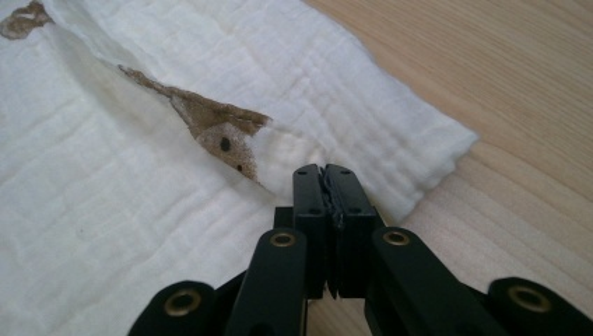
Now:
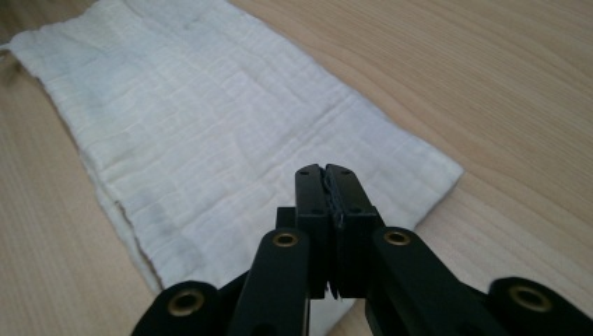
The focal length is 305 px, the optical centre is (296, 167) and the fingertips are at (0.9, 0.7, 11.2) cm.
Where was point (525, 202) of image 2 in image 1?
[520, 180]
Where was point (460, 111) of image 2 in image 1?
[442, 68]
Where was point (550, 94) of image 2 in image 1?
[552, 42]
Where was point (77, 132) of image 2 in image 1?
out of view
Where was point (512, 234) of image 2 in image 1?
[505, 223]
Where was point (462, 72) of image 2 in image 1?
[444, 19]
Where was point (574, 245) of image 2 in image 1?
[579, 233]
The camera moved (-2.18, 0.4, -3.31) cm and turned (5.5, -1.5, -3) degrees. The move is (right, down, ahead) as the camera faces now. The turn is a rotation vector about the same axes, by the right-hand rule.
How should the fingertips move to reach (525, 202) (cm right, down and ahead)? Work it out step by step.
In image 1: (520, 180)
Lens distortion: small
Corrected for the turn = (520, 180) rotated by (-5.5, 1.5, 3) degrees = (533, 222)
Parallax in y = 222 - 202 = 20 px
Pixels from centre = 222 - 167 = 55 px
Depth = (focal length × move down - pixels from centre × move ahead) / parallax = (305 × 0.4 - 55 × (-3.31)) / 20 = (122 - (-182.05)) / 20 = 304.05 / 20 = 15.2 cm
Right of the camera = (x - centre x) × depth / focal length = (525 - 296) × 15.2 / 305 = 11.4 cm
Down from the camera = (y - centre y) × depth / focal length = (202 - 167) × 15.2 / 305 = 1.7 cm
From the fingertips = (right, down, depth) - fingertips = (11.4, 1.7, 15.2) - (0.9, 0.7, 11.2) = (10.5, 1.0, 4.0) cm
Between the fingers? no
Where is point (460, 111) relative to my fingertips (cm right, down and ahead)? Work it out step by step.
In image 1: (442, 68)
Lens distortion: small
Corrected for the turn = (442, 68) rotated by (-5.5, 1.5, 3) degrees = (452, 106)
Parallax in x = 452 - 460 = -8 px, too small to triangulate
Depth by eye ≈ 17.9 cm
Right of the camera = (x - centre x) × depth / focal length = (460 - 296) × 17.9 / 305 = 9.6 cm
Down from the camera = (y - centre y) × depth / focal length = (111 - 167) × 17.9 / 305 = -3.3 cm
From the fingertips = (right, down, depth) - fingertips = (9.6, -3.3, 17.9) - (0.9, 0.7, 11.2) = (8.7, -4.0, 6.7) cm
Between the fingers? no
